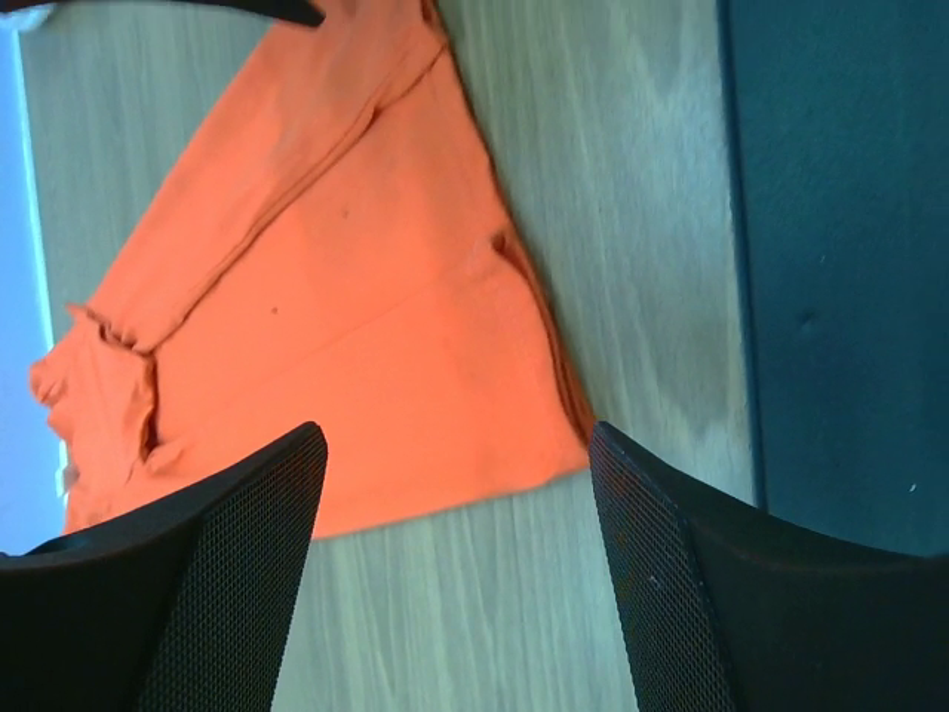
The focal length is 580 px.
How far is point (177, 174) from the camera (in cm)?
37.4
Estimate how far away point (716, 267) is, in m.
0.175
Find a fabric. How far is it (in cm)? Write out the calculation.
Position in the image: (323, 267)
Edges: (233, 81), (344, 531)
Span in pixels = √((344 - 233)² + (531 - 81)²) = 463 px
Physical span ≈ 25.8 cm
Distance from the camera = focal length · physical span / span in pixels = 580 · 25.8 / 463 = 32.3 cm
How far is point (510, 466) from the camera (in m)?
0.226
